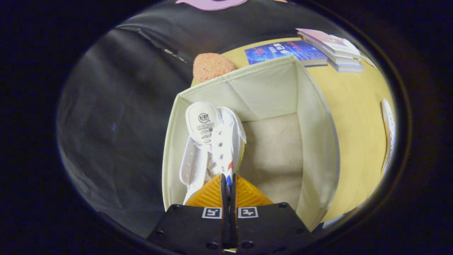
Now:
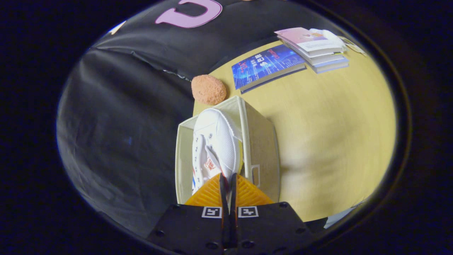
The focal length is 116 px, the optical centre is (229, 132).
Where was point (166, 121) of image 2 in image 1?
[157, 104]
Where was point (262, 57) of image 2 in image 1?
[282, 46]
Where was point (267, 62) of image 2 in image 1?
[288, 50]
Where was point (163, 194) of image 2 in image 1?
[143, 192]
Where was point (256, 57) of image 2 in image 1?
[275, 45]
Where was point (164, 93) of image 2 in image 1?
[159, 73]
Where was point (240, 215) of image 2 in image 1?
on the gripper
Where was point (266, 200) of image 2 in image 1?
on the gripper
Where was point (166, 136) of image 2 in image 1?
[152, 122]
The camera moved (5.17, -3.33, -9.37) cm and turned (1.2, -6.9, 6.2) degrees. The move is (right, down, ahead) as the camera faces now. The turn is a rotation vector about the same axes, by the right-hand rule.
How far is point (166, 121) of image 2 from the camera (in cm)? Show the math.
Same point in image 1: (157, 104)
Lens distortion: too large to triangulate
Depth by eye ~ 57.8 cm
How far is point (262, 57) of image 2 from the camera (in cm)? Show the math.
Same point in image 1: (282, 46)
Lens distortion: too large to triangulate
Depth by eye ~ 34.0 cm
